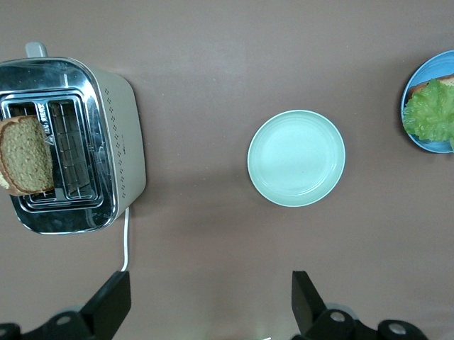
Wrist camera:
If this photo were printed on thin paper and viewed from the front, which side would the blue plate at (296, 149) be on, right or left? right
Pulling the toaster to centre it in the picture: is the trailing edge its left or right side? left
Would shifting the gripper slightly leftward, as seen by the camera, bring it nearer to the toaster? yes
